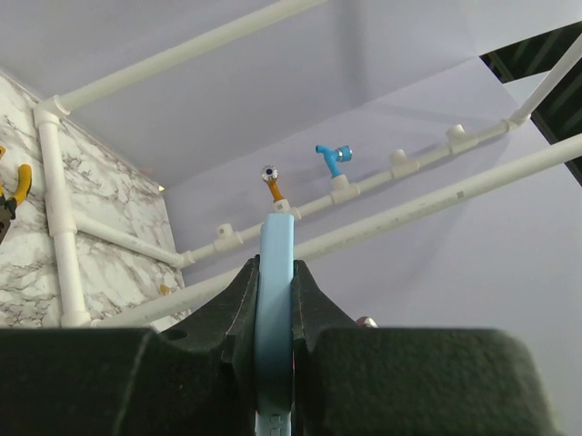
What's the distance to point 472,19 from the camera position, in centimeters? 80.7
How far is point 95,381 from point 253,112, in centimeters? 85.8
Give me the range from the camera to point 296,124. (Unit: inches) 37.0
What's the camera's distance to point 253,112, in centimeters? 83.9
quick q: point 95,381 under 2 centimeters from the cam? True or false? False.
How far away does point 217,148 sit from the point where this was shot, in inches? 36.3
